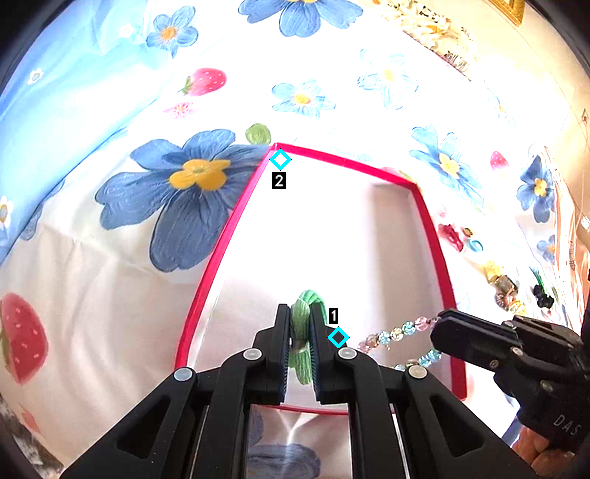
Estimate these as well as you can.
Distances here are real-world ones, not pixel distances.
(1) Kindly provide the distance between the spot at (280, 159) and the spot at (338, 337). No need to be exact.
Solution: ~26 cm
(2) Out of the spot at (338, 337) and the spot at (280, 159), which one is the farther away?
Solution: The spot at (280, 159)
